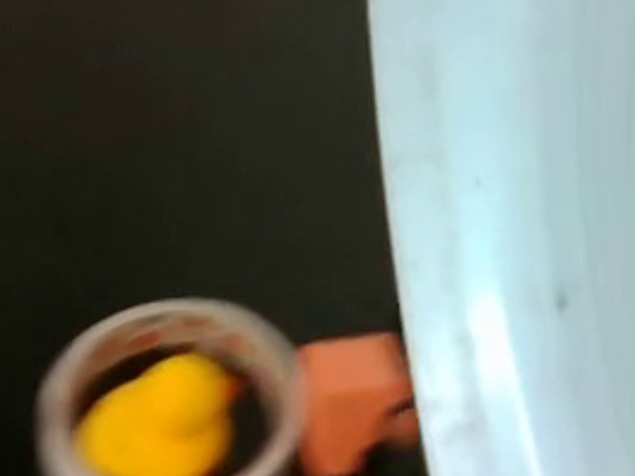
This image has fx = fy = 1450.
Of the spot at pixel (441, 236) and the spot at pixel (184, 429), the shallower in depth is the spot at pixel (441, 236).
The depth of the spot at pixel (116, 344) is 570 millimeters.
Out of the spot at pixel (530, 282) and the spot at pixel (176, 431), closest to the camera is the spot at pixel (530, 282).
